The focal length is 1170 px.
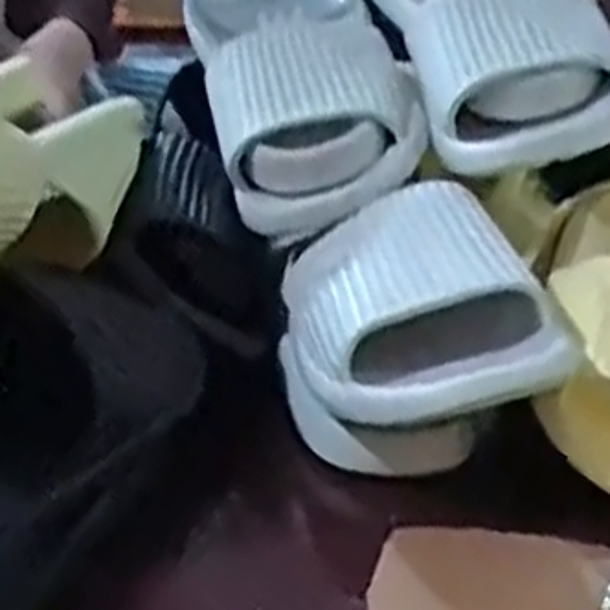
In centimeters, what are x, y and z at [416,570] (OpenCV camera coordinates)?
(4.5, 10.8, 47.2)

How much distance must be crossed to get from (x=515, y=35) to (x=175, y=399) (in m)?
0.271

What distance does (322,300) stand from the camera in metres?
0.546

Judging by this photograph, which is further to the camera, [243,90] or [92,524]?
[243,90]

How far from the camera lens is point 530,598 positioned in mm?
453

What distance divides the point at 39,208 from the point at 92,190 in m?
0.053

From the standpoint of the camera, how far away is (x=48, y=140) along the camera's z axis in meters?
0.535

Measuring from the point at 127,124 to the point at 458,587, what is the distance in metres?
0.294

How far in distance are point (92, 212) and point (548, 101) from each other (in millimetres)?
229

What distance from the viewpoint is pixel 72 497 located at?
17.98 inches

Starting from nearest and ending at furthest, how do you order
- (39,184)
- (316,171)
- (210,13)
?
(39,184) < (316,171) < (210,13)

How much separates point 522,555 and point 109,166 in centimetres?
27.5

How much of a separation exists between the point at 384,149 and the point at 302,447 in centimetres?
15.8

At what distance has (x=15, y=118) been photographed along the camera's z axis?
1.684 ft

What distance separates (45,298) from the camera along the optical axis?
1.669 ft

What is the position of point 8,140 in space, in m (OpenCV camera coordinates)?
(-0.127, -0.070, 0.502)

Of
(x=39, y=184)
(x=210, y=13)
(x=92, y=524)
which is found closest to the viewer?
(x=92, y=524)

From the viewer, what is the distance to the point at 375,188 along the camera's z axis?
0.588m

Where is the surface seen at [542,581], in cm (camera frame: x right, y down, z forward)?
(9.4, 10.9, 45.8)

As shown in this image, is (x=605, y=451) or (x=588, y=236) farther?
(x=588, y=236)

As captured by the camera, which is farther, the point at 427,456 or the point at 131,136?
the point at 131,136

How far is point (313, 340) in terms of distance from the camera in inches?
21.45

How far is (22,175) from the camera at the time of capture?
19.93 inches
